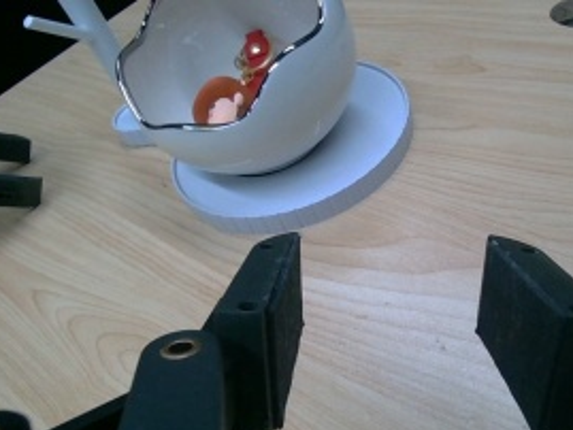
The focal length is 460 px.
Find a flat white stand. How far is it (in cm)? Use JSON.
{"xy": [331, 169], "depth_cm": 27.8}
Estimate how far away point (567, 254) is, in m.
0.221
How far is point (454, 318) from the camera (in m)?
0.214
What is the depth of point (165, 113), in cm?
28.5
